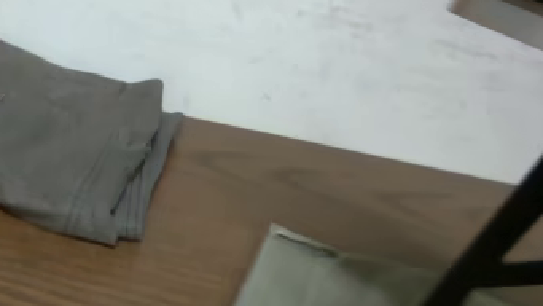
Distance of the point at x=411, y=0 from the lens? 55.0 cm
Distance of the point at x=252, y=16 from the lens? 55.1 cm
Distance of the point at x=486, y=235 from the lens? 16.5 cm
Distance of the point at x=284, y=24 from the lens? 55.5 cm
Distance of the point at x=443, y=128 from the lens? 61.3 cm
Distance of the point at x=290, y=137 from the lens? 61.6 cm
